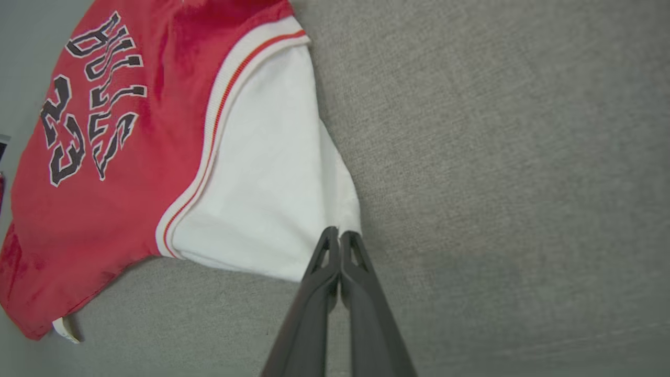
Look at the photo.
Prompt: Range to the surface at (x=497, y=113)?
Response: That's 0.111 metres.

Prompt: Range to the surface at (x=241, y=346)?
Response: That's 0.157 metres.

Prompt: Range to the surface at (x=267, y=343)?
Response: That's 0.151 metres.

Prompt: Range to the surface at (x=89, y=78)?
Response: That's 0.202 metres.

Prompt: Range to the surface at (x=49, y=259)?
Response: That's 0.202 metres.

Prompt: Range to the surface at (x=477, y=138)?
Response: That's 0.114 metres.

